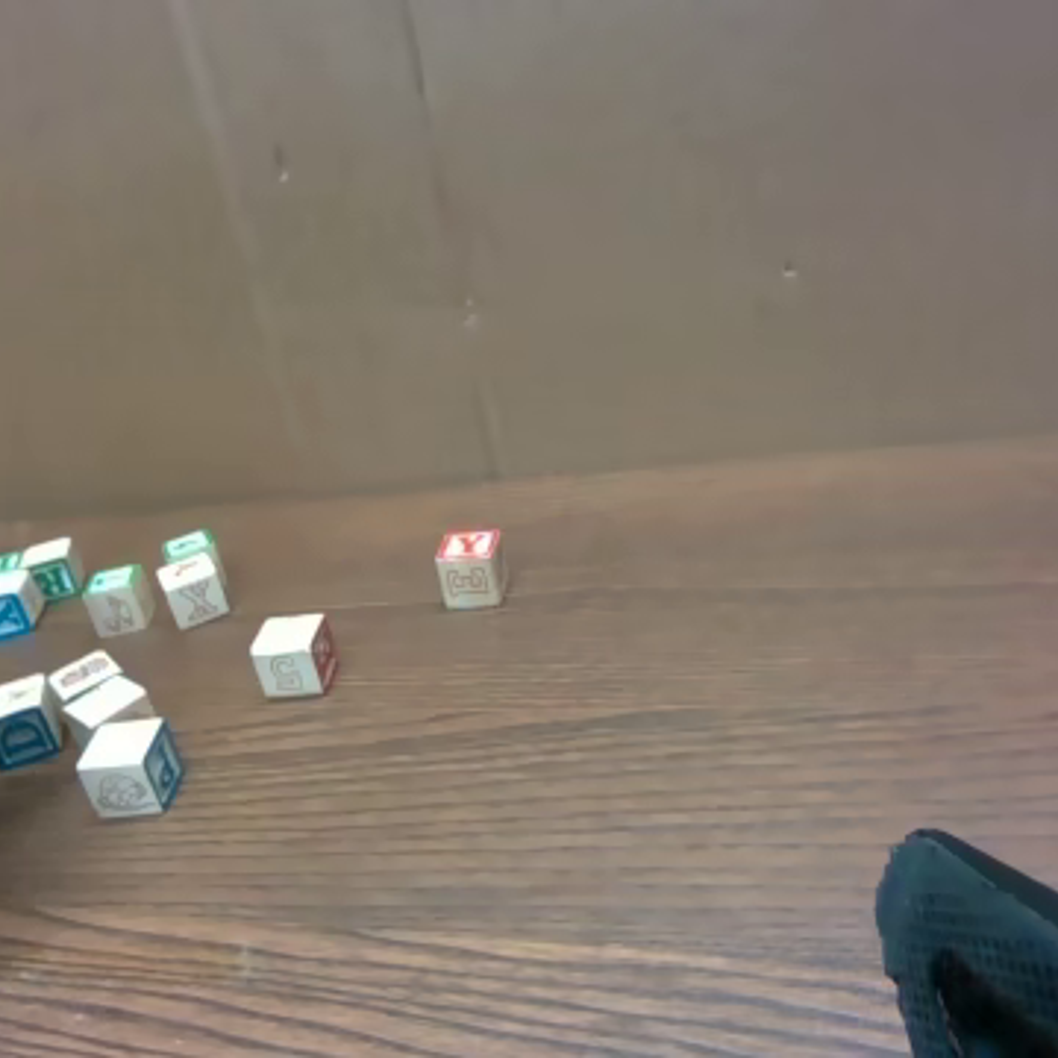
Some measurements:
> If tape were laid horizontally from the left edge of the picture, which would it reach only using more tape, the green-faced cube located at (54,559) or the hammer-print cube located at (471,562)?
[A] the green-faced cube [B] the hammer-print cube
B
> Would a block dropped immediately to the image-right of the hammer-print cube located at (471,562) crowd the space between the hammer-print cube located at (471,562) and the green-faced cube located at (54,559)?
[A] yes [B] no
B
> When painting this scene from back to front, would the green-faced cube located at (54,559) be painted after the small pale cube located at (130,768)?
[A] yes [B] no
B
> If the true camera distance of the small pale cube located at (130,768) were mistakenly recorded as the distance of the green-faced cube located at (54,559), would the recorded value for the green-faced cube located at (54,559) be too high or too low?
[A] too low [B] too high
A
